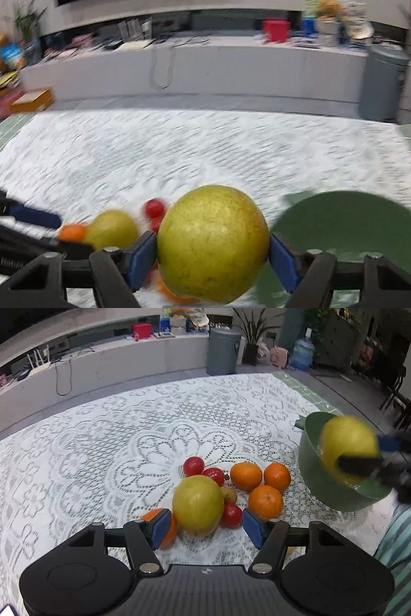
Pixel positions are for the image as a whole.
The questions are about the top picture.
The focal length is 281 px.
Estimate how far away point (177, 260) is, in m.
0.119
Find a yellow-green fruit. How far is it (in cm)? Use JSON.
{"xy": [212, 243], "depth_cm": 11.6}
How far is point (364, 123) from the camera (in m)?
0.523
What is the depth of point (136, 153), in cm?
47.9
